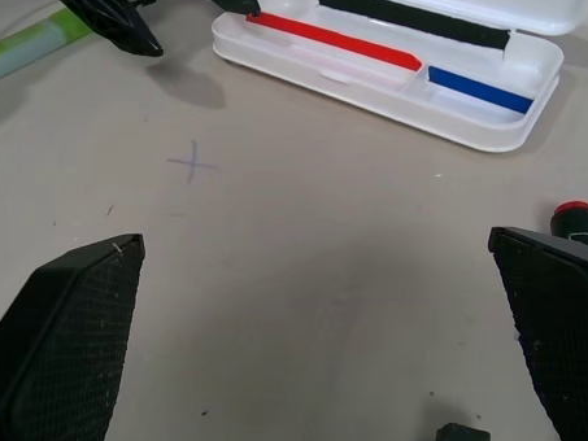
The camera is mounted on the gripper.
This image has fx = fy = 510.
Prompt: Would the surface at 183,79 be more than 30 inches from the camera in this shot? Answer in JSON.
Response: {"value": false}

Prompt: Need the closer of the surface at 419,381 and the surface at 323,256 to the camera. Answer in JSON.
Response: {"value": "surface at 419,381"}

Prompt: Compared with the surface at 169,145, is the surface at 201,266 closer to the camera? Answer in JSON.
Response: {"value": true}

